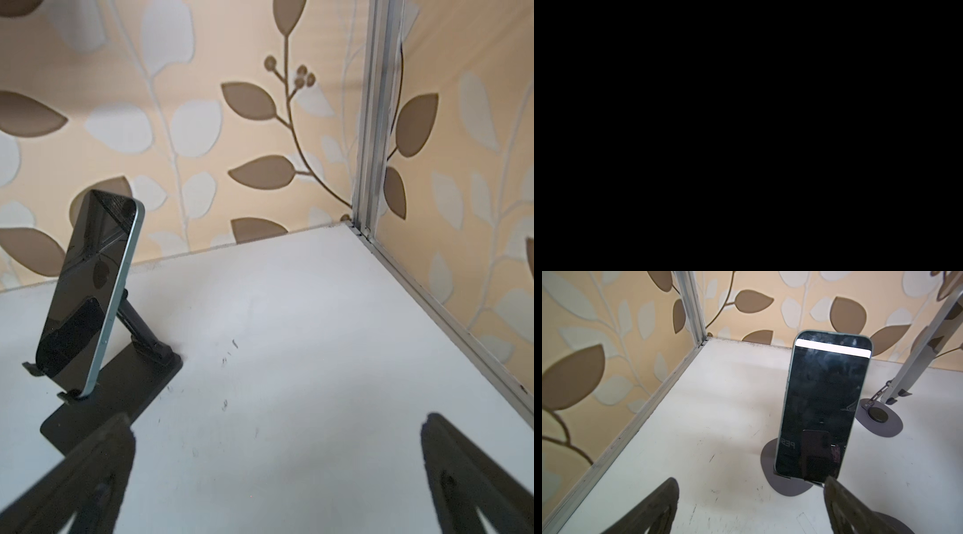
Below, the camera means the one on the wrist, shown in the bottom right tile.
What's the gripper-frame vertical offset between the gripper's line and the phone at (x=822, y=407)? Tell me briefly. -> Shift 0.7 inches up to line up.
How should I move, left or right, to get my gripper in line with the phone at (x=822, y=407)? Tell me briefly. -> Should be right.
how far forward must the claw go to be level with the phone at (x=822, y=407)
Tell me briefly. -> About 2.7 inches along the axis.
